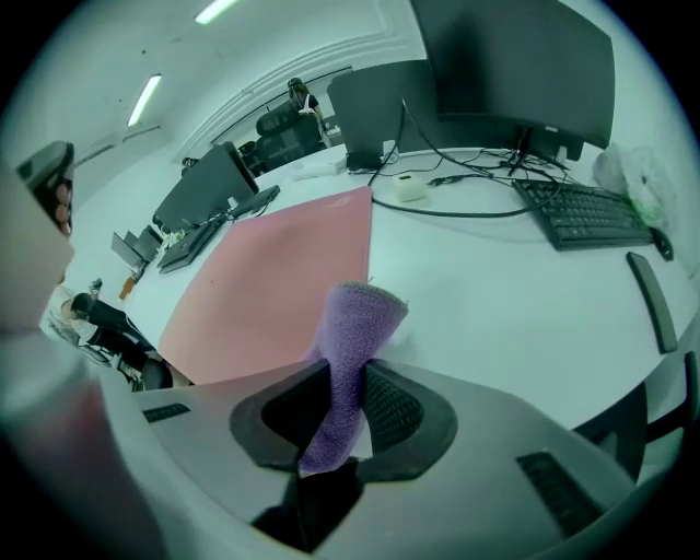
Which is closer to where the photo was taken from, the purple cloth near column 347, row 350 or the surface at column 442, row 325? the purple cloth near column 347, row 350
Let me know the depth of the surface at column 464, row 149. 329 millimetres
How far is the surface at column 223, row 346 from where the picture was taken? 182 millimetres
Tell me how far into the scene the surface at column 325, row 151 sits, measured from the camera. 824 millimetres
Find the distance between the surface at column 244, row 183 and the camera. 505 millimetres
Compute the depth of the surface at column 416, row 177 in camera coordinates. 241 millimetres
